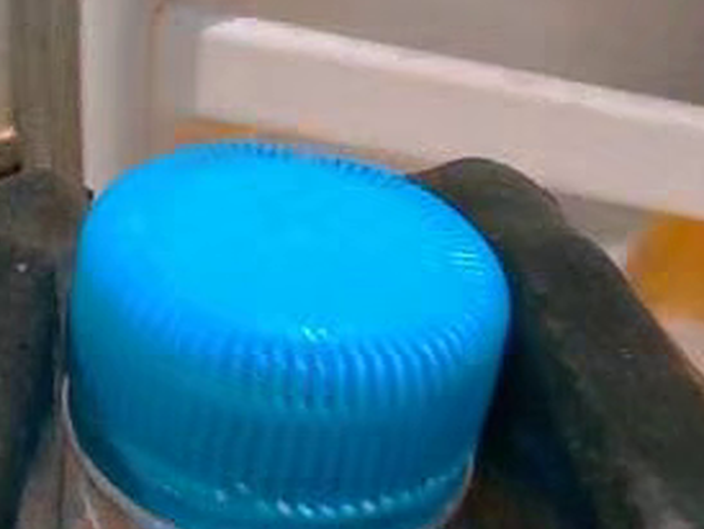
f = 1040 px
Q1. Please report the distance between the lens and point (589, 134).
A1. It's roughly 214 mm from the lens.

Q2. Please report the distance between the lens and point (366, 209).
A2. It's roughly 77 mm from the lens.

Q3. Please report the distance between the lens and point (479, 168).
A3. It's roughly 90 mm from the lens.

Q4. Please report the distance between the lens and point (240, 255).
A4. It's roughly 70 mm from the lens.

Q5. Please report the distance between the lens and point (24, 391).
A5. It's roughly 62 mm from the lens.

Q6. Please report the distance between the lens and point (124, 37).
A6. It's roughly 202 mm from the lens.

